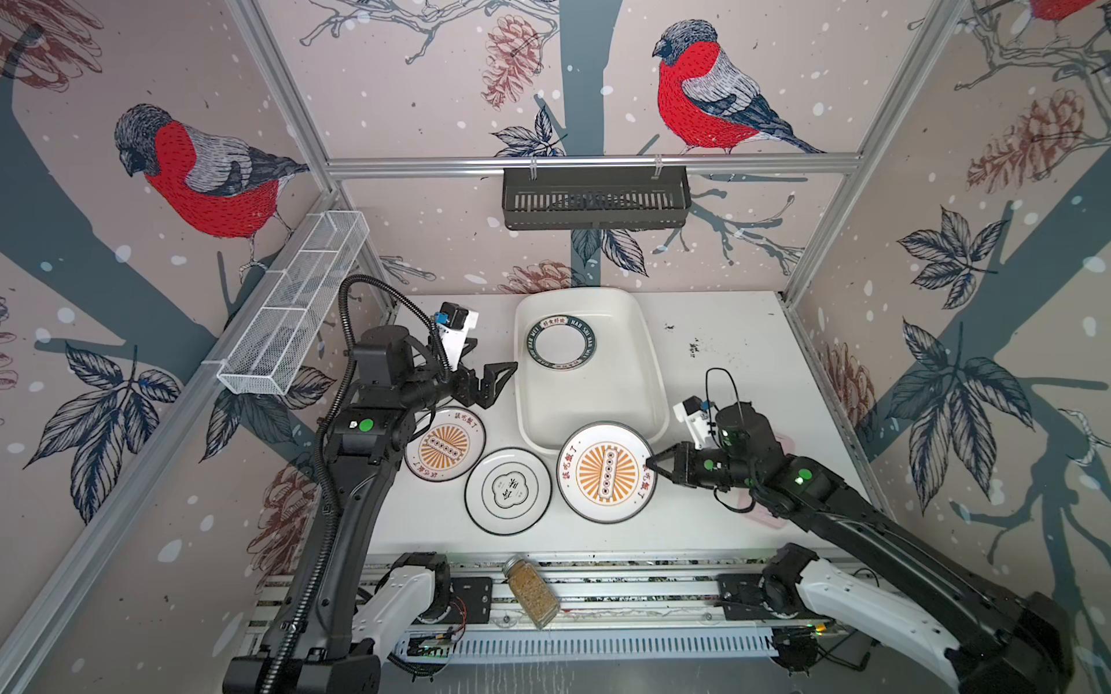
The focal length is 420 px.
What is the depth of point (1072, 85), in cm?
54.0
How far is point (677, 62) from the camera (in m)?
0.820
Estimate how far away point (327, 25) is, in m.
0.767
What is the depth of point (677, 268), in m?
1.208
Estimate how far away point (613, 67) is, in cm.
83.0
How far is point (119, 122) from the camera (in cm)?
54.4
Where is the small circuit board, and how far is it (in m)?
(420, 646), 0.719 m
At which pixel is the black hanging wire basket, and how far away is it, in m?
(658, 196), 0.961 m
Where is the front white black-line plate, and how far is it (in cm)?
(508, 491), 87.1 cm
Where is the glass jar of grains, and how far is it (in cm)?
(540, 604), 70.1 cm
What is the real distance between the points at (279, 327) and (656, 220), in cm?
77.2
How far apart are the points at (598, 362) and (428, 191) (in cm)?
59.5
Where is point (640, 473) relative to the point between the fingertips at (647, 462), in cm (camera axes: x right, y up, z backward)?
-1.2, -1.8, 0.4
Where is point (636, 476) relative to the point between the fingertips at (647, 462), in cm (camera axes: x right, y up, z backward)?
-1.9, -2.2, 0.6
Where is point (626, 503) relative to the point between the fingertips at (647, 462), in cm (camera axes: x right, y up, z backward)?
-4.0, -6.2, 2.5
